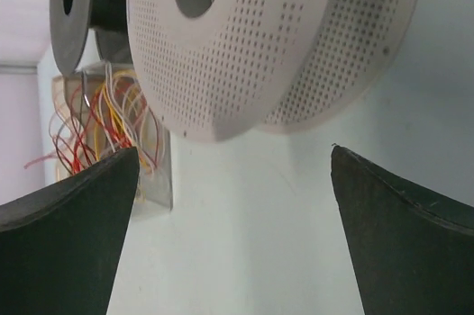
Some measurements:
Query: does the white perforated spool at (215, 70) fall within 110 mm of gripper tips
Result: yes
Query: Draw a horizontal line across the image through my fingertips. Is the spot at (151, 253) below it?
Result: yes
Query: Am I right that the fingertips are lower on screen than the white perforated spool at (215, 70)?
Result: yes
